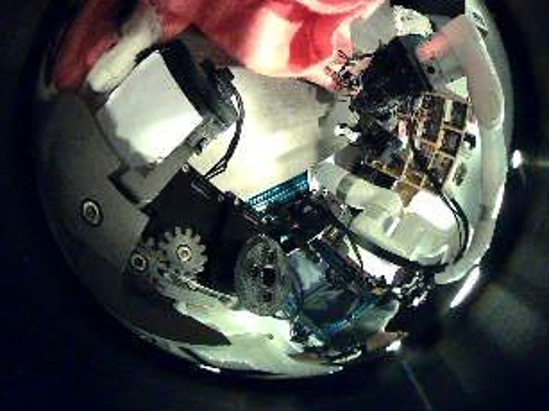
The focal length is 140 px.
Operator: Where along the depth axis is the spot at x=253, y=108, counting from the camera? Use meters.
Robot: 0.185 m or so.
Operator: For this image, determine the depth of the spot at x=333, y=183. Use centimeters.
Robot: Roughly 43.7 cm.
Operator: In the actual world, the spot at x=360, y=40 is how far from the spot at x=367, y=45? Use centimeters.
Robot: I get 5.2 cm.
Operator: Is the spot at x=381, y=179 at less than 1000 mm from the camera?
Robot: No
